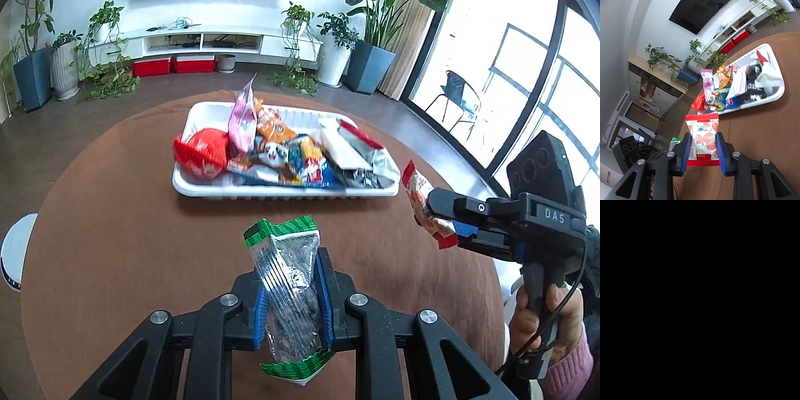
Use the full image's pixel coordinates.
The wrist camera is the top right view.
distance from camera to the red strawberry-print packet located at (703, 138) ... 0.4 feet
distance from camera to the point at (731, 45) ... 5.4 feet
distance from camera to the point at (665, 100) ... 12.3 feet
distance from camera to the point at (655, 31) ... 6.2 feet
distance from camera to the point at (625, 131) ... 11.6 feet
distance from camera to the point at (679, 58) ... 7.8 feet
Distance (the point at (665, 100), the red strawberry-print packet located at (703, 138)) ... 12.7 feet
